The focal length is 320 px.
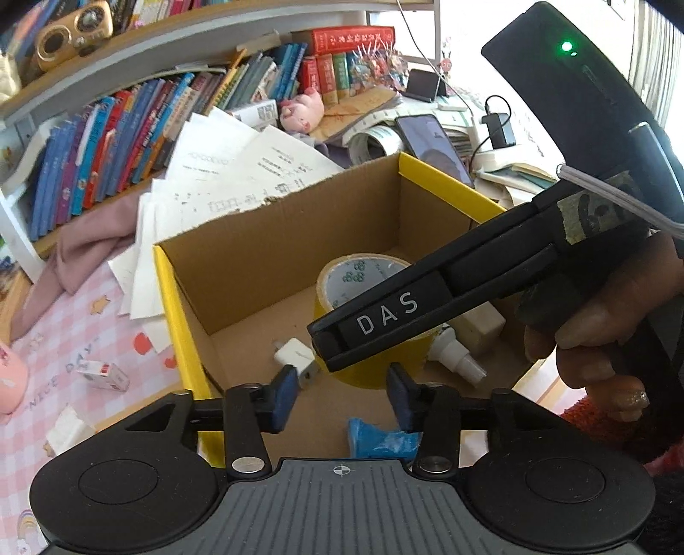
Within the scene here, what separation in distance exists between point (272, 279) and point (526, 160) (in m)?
0.430

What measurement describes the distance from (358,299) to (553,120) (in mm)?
86

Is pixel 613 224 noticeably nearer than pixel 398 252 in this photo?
Yes

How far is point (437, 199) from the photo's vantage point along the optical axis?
10.62 inches

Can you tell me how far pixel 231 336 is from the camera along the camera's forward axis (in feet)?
0.970

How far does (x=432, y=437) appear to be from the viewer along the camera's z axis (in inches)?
2.78

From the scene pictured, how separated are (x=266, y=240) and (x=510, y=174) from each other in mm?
385

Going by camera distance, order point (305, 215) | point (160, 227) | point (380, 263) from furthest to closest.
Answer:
point (160, 227), point (305, 215), point (380, 263)

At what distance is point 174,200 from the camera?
0.425 metres

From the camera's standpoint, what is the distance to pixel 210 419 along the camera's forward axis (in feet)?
0.290

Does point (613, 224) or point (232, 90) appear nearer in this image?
point (613, 224)

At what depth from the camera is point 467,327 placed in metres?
0.249

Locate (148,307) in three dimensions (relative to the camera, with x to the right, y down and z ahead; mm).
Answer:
(-224, 14, 318)

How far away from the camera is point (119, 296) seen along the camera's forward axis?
0.351m

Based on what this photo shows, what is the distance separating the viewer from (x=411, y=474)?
58 millimetres

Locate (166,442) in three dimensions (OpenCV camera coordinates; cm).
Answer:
(-4.3, 3.6, 6.3)

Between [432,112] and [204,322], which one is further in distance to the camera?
[432,112]

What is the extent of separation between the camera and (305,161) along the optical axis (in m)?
0.505

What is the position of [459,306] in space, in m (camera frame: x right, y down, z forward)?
(0.033, 0.003, 0.088)

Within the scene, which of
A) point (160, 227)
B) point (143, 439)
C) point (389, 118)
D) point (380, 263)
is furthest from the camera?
point (389, 118)

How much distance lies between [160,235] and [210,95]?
1.002 feet

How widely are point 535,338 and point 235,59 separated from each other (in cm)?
64.2

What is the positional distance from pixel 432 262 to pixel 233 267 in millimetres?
214
